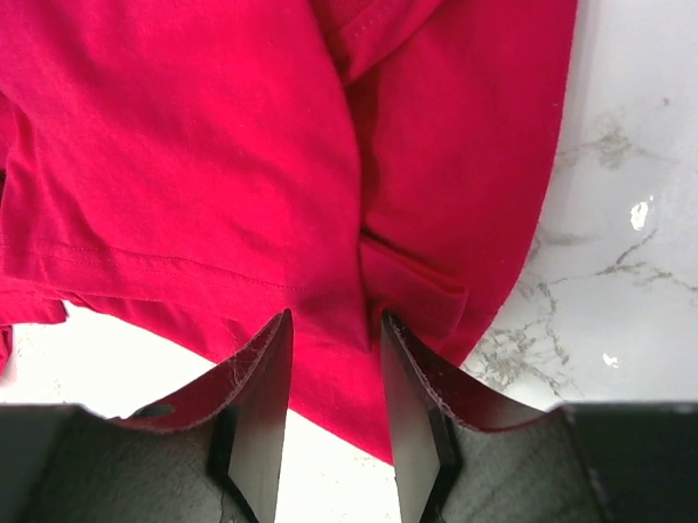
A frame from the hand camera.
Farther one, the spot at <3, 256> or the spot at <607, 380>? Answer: The spot at <3, 256>.
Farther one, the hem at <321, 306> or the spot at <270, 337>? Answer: The hem at <321, 306>.
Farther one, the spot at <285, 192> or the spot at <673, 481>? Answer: The spot at <285, 192>.
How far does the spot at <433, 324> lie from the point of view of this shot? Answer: 0.135 metres.
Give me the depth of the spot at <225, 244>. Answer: 0.153 metres.
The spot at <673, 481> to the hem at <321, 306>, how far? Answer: 0.121 metres.
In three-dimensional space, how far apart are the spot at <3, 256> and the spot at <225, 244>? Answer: 0.112 metres.
